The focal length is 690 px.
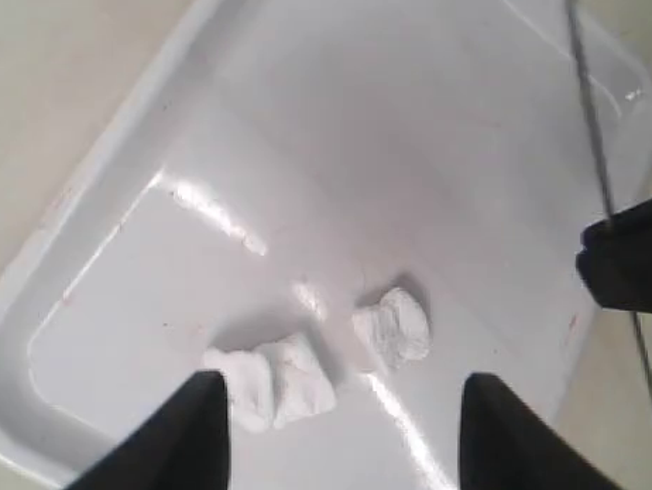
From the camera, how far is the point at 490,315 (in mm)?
276

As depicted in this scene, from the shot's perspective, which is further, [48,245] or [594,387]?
[594,387]

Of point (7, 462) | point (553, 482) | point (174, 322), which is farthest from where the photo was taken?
point (174, 322)

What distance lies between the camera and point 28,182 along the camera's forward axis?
22.4 cm

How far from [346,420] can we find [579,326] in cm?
11.0

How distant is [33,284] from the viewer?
0.706 ft

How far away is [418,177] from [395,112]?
0.03 m

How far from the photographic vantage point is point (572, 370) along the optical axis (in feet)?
0.94

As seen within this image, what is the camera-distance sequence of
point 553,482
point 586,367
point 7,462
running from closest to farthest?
point 553,482
point 7,462
point 586,367

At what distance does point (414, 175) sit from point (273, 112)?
6.1cm

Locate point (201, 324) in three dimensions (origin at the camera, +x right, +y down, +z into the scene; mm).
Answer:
(-42, 27, 235)

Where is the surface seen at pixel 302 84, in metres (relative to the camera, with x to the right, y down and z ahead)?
(-0.009, -0.061, 0.262)

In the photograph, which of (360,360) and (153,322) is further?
(360,360)

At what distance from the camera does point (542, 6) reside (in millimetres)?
299

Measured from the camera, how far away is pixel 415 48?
282mm

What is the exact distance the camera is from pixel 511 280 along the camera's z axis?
0.28 m

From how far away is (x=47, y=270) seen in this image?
21.7 cm

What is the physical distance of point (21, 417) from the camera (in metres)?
0.21

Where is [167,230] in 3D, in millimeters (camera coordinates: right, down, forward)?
(-54, -5, 236)

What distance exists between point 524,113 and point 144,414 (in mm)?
194

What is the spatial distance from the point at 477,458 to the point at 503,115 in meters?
0.21

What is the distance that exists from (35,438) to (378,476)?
0.380ft
